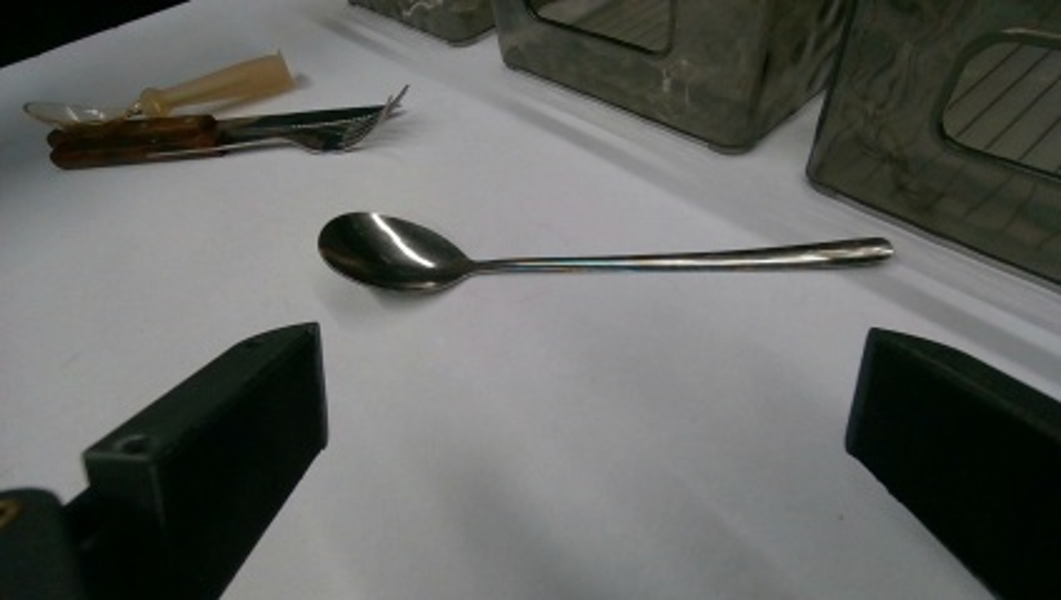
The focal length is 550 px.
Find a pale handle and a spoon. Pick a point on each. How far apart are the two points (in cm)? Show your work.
Pale handle: pixel (251, 81), depth ≈ 30.8 cm
Spoon: pixel (389, 253), depth ≈ 18.3 cm
Gap across the image ≈ 15.6 cm
Depth gap = 30.8 - 18.3 = 12.5 cm
Straight-line distance = √(gap across the image² + depth gap²) = √(15.6² + 12.5²) = 20.0 cm
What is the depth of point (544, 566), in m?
0.123
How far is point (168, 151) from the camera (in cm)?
27.3
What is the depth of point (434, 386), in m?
0.161
